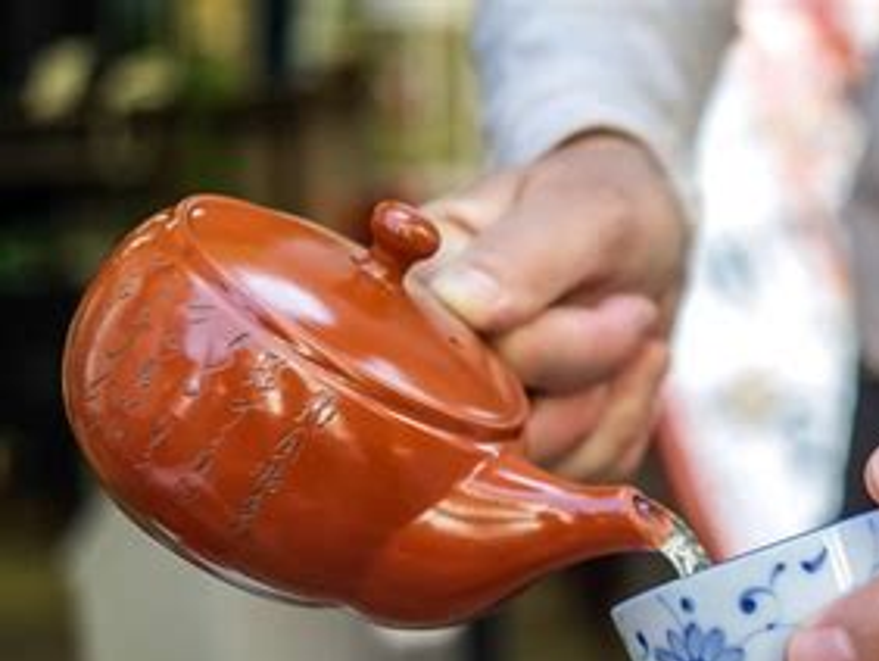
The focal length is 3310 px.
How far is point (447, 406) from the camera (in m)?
0.698
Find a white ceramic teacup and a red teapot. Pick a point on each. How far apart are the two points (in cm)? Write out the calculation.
White ceramic teacup: at (746, 656), depth ≈ 66.3 cm
Red teapot: at (319, 422), depth ≈ 68.0 cm
Difference in the image plane ≈ 10.0 cm
Depth difference = 68.0 − 66.3 = 1.7 cm
Total distance = √(difference in the image plane² + depth difference²) = √(10.0² + 1.7²) = 10.1 cm
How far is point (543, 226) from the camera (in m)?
0.802
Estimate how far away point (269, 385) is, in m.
0.678
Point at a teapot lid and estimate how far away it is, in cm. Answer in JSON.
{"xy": [360, 310], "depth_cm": 69.8}
